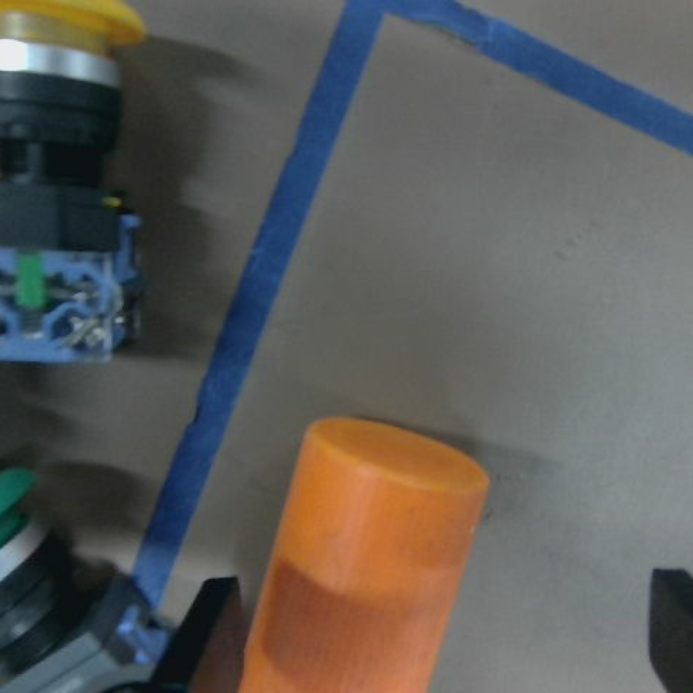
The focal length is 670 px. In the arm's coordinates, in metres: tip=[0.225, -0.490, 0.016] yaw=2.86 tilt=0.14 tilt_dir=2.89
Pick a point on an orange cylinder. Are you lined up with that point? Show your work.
Orange cylinder: at (361, 558)
Spot straight below the gripper: (439, 589)
Error right in the image ≈ -0.020 m
Error up in the image ≈ 0.014 m
Image right, in the arm's axes = (cos(yaw), sin(yaw)) = (cos(2.86), sin(2.86)) = (-0.961, 0.278)
Image up, in the arm's axes = (-sin(yaw), cos(yaw)) = (-0.278, -0.961)
Move = error right · image right + error up · image up = -0.020 · (-0.961, 0.278) + 0.014 · (-0.278, -0.961) = (0.015, -0.019) m
Target = tip + move = (0.225, -0.490) + (0.015, -0.019) = (0.240, -0.509) m
Distance to move = √(0.015² + (-0.019)²) = 0.024 m
Lined up (within 0.02 m)? 0.024 ≥ 0.02, so no
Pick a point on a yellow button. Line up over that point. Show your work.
Yellow button: at (39, 175)
Spot straight below the gripper: (439, 589)
Error right in the image ≈ -0.086 m
Error up in the image ≈ 0.099 m
Image right, in the arm's axes = (cos(yaw), sin(yaw)) = (cos(2.86), sin(2.86)) = (-0.961, 0.278)
Image up, in the arm's axes = (-sin(yaw), cos(yaw)) = (-0.278, -0.961)
Move = error right · image right + error up · image up = -0.086 · (-0.961, 0.278) + 0.099 · (-0.278, -0.961) = (0.055, -0.119) m
Target = tip + move = (0.225, -0.490) + (0.055, -0.119) = (0.280, -0.609) m
Distance to move = √(0.055² + (-0.119)²) = 0.131 m
Lined up before moving (within 0.02 m)? 0.131 ≥ 0.02, so no
